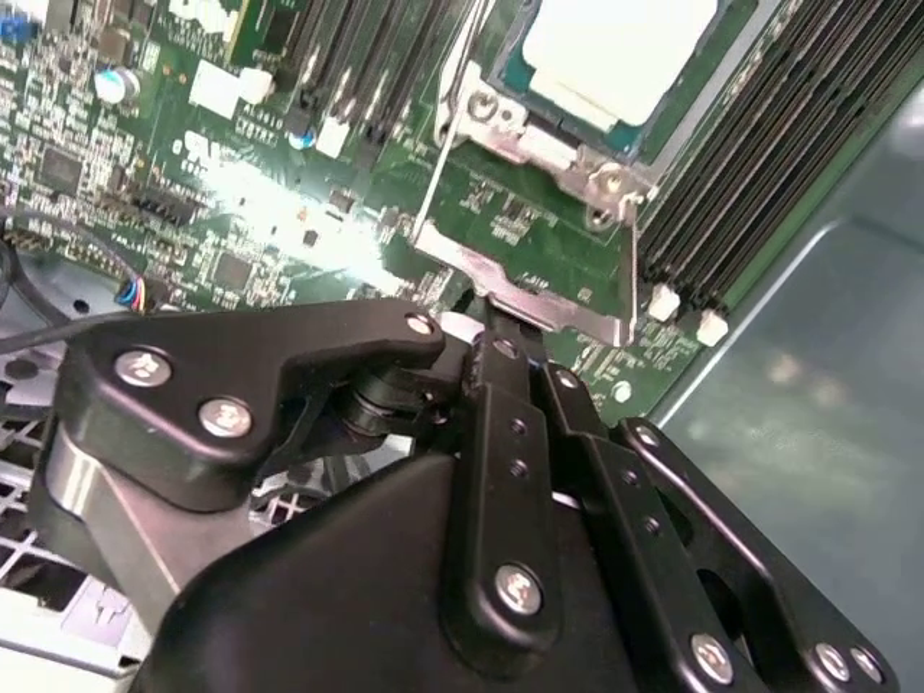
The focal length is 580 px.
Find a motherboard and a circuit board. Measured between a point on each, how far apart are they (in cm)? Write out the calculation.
Motherboard: pixel (251, 145), depth ≈ 17.5 cm
Circuit board: pixel (270, 223), depth ≈ 18.7 cm
Difference in the image plane ≈ 2.2 cm
Depth difference = 18.7 − 17.5 = 1.2 cm
Straight-line distance = √(difference in the image plane² + depth difference²) = √(2.2² + 1.2²) = 2.5 cm
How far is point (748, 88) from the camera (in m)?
0.17
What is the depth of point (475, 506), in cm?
7.2
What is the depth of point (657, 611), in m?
0.07
